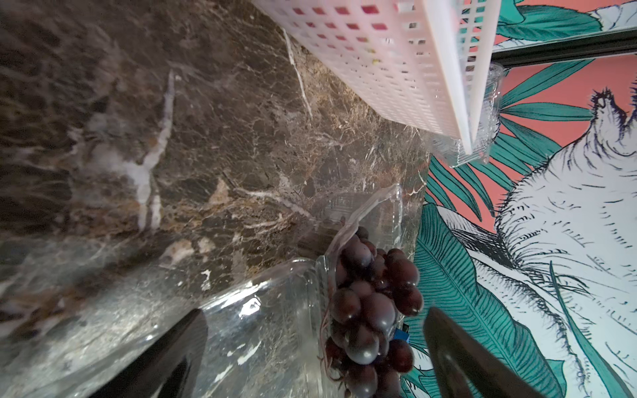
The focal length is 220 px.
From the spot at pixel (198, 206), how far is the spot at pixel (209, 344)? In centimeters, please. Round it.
They're about 8 centimeters apart.
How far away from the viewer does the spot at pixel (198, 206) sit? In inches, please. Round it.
Maybe 5 inches.
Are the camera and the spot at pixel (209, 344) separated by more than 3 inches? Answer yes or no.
yes
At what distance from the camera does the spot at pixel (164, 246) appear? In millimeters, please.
I'd say 111 millimeters.
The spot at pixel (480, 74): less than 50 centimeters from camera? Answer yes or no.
yes
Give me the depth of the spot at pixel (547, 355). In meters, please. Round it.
I'd estimate 0.51 meters.
